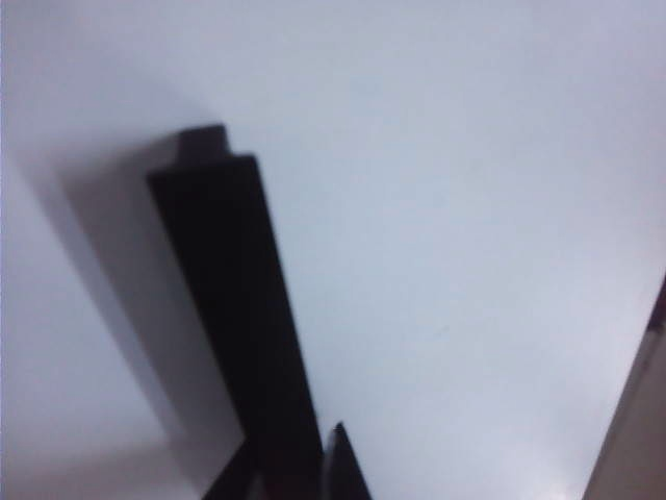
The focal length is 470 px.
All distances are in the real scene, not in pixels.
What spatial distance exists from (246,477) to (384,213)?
51mm

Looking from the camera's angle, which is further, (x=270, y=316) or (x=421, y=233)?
(x=421, y=233)

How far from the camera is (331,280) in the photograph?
87 millimetres

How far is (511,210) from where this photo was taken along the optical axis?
9.2 cm

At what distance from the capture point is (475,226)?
0.300 feet

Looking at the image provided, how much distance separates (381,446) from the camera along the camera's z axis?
115 mm

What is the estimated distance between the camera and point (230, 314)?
0.217 ft

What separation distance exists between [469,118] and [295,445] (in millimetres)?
64

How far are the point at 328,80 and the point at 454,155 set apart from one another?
26 millimetres

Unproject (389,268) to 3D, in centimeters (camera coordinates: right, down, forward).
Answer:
(0.9, 0.3, 8.9)

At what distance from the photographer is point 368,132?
0.251ft

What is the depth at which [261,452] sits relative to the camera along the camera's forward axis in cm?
8.3

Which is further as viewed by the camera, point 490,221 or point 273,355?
point 490,221

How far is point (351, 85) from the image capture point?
0.238 feet

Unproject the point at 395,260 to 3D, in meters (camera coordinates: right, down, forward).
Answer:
(0.010, 0.002, 0.089)

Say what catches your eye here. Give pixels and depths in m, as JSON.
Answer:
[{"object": "handle", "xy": [225, 302], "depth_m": 0.065}]

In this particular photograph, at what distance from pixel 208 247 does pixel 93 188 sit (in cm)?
2.5

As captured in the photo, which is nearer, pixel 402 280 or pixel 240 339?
pixel 240 339
